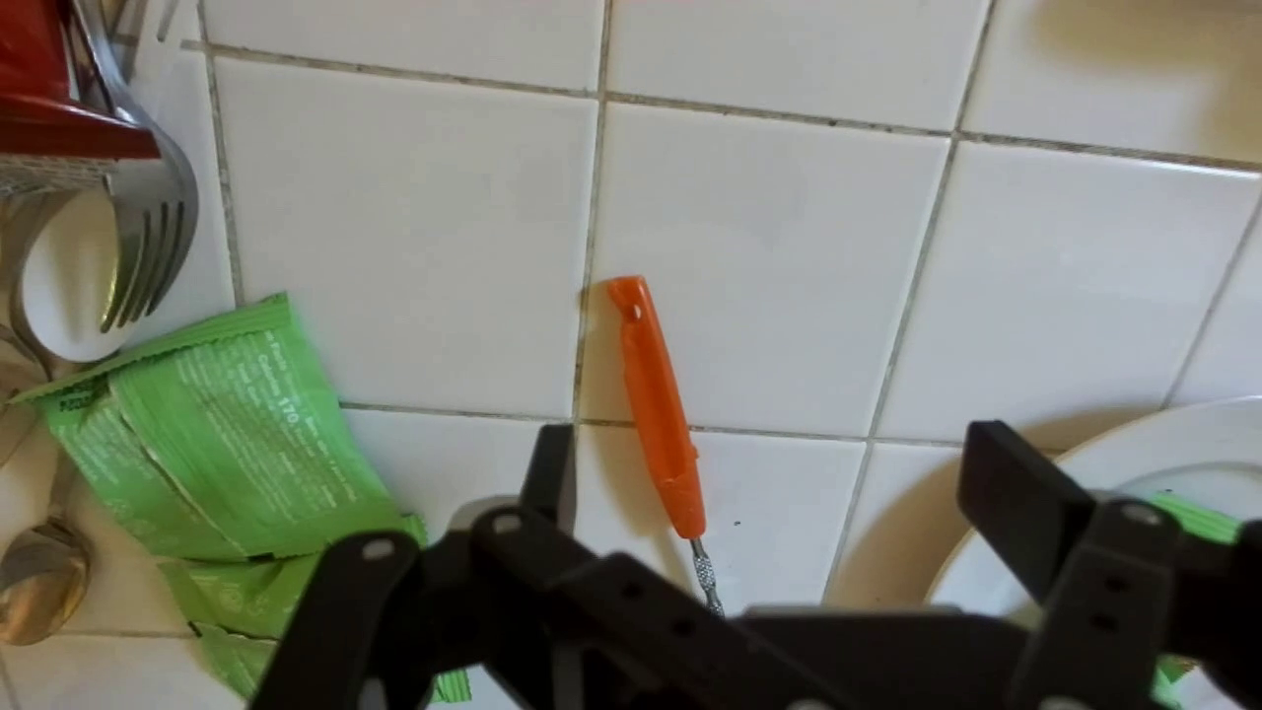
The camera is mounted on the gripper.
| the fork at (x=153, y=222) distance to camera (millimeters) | 213 |
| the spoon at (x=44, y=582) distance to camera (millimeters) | 274 |
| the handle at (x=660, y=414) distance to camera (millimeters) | 249 |
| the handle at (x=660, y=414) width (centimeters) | 1.8 |
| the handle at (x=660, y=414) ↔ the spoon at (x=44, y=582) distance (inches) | 9.5 |
